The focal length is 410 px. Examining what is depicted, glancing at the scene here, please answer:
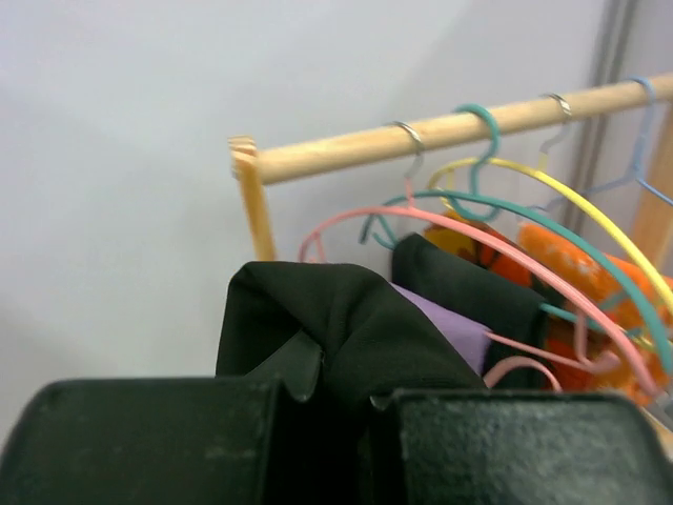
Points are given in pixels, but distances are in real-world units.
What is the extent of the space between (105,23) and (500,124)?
44.7 cm

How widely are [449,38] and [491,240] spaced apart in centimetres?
40.3

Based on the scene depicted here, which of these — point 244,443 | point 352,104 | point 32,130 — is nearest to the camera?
point 244,443

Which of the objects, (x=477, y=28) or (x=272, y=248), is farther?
(x=477, y=28)

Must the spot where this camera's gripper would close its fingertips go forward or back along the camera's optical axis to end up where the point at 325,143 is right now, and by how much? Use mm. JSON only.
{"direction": "forward", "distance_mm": 197}

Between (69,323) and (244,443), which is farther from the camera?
(69,323)

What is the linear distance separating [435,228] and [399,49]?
0.858 ft

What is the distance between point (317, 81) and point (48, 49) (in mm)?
315

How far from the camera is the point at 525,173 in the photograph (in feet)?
1.487

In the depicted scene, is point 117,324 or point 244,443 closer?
point 244,443

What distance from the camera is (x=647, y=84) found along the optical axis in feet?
1.381

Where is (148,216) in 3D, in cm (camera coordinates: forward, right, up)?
(57.8, -27.3, 5.2)

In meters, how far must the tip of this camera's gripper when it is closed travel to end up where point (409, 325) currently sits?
0.042

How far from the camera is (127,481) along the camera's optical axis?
3.0 cm

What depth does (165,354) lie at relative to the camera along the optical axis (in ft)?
2.264

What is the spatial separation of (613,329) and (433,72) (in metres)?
0.463

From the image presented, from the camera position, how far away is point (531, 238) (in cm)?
62.5

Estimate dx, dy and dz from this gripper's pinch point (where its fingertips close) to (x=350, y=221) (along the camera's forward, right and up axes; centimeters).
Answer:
(53.8, 1.4, 7.2)

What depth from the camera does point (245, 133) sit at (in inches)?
22.40

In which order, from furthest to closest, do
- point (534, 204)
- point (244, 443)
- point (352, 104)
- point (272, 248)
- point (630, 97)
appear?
point (534, 204), point (352, 104), point (630, 97), point (272, 248), point (244, 443)

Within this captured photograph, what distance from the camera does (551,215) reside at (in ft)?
2.702

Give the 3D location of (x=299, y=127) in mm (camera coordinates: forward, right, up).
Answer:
(590, -61, 180)

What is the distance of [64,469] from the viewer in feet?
0.100

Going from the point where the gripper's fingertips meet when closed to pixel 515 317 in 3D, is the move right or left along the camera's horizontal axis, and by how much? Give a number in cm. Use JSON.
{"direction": "right", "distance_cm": 16.9}

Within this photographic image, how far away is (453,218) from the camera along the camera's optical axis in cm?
58.5

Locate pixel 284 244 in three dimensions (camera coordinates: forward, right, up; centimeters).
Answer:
(66.9, -9.3, 1.4)
